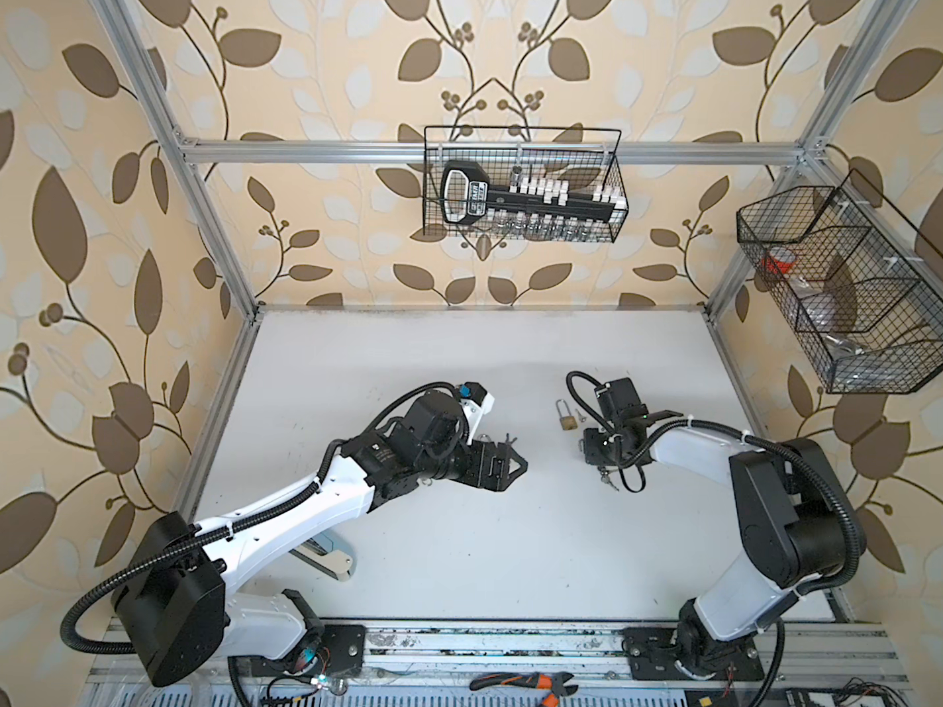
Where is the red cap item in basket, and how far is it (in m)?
(780, 258), 0.885 m
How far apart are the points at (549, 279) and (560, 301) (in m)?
0.081
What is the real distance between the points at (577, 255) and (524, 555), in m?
0.680
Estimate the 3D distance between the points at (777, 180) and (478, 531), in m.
0.920
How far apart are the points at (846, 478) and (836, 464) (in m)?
0.039
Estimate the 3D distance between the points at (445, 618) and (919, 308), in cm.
83.5
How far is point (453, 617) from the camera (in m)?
0.790
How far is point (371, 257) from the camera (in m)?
1.148
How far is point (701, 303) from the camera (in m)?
1.260
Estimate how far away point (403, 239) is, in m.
1.116
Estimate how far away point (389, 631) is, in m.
0.783
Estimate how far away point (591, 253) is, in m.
1.139
